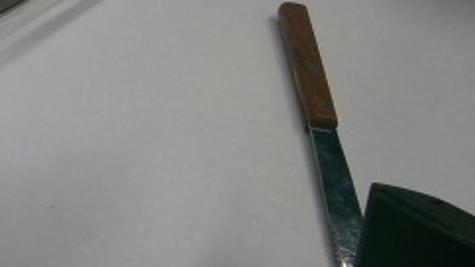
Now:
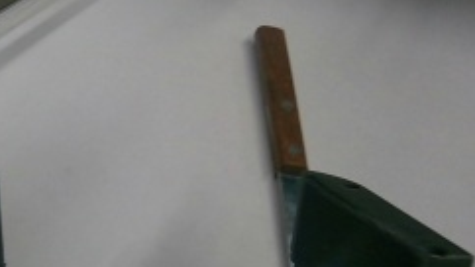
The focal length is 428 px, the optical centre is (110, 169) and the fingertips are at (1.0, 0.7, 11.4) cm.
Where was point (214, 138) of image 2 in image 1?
[246, 98]
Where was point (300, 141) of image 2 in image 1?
[328, 98]
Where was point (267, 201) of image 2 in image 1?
[300, 151]
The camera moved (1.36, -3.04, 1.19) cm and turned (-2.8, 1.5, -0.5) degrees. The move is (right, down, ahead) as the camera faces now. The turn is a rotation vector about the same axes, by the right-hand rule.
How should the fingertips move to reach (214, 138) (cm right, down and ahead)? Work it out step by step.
Match in image 1: (246, 98)
Lens distortion: small
Corrected for the turn = (246, 98) rotated by (2.8, -1.5, 0.5) degrees = (236, 78)
Disparity in y = 78 − 138 = -60 px
Pixels from centre = 78 − 169 = -91 px
Depth = (focal length × move down − pixels from centre × move ahead) / disparity = (428 × (-3.04) − (-91) × 1.19) / (-60) = (-1301.12 − (-108.29)) / (-60) = -1192.83 / (-60) = 19.9 cm
Right of the camera = (x − centre x) × depth / focal length = (214 − 110) × 19.9 / 428 = 4.8 cm
Down from the camera = (y − centre y) × depth / focal length = (138 − 169) × 19.9 / 428 = -1.4 cm
Offset = (right, down, depth) − fingertips = (4.8, -1.4, 19.9) − (1.0, 0.7, 11.4) = (3.8, -2.1, 8.5) cm
If I closed now, would that point be between the fingertips? no
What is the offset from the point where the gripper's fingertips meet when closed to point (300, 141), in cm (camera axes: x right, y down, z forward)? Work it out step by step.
Match in image 1: (328, 98)
Lens distortion: small
Corrected for the turn = (328, 98) rotated by (2.8, -1.5, 0.5) degrees = (317, 79)
Disparity in y = 79 − 141 = -62 px
Pixels from centre = 79 − 169 = -90 px
Depth = (focal length × move down − pixels from centre × move ahead) / disparity = (428 × (-3.04) − (-90) × 1.19) / (-62) = (-1301.12 − (-107.1)) / (-62) = -1194.02 / (-62) = 19.3 cm
Right of the camera = (x − centre x) × depth / focal length = (300 − 110) × 19.3 / 428 = 8.6 cm
Down from the camera = (y − centre y) × depth / focal length = (141 − 169) × 19.3 / 428 = -1.3 cm
Offset = (right, down, depth) − fingertips = (8.6, -1.3, 19.3) − (1.0, 0.7, 11.4) = (7.6, -2.0, 7.9) cm
If I closed now, would that point be between the fingertips? no
